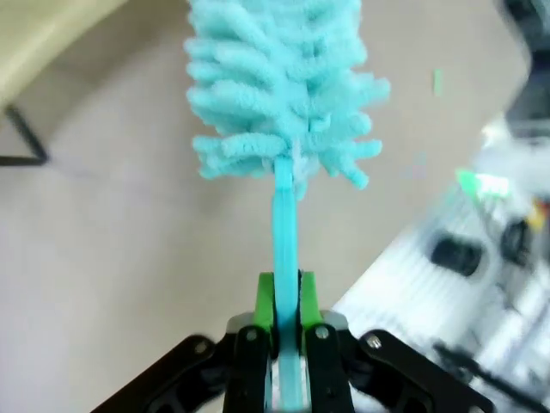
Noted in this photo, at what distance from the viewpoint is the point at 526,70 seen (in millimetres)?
478

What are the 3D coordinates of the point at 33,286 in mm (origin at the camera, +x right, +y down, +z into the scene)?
(-286, 90, 283)

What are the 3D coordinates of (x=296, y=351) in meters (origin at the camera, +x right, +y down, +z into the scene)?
(0.009, 0.058, 0.120)

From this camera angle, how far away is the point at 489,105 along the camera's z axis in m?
0.444

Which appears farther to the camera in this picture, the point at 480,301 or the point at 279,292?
the point at 480,301

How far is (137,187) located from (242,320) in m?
0.244

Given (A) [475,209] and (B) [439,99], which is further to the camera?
(A) [475,209]

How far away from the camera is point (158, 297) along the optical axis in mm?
330

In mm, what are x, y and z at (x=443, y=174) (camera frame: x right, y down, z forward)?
(254, -56, 424)

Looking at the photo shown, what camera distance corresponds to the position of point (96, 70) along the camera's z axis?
0.910 ft

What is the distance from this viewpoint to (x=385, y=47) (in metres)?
0.370

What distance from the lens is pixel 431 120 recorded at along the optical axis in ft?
1.333

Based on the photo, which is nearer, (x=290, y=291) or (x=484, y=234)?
(x=290, y=291)

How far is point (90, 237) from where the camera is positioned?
0.300 metres

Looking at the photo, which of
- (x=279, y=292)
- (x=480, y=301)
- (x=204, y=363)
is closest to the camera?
(x=204, y=363)

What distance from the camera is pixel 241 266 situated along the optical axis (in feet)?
1.160

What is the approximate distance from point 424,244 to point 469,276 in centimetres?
12.2

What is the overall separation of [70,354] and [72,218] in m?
0.178

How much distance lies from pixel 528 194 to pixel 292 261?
67.1 cm

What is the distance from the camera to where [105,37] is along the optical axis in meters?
0.273

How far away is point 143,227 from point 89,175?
83 mm

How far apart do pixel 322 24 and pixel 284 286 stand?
0.117 m

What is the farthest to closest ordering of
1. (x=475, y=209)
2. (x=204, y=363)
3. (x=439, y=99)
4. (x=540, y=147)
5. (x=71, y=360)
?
1. (x=475, y=209)
2. (x=540, y=147)
3. (x=439, y=99)
4. (x=71, y=360)
5. (x=204, y=363)
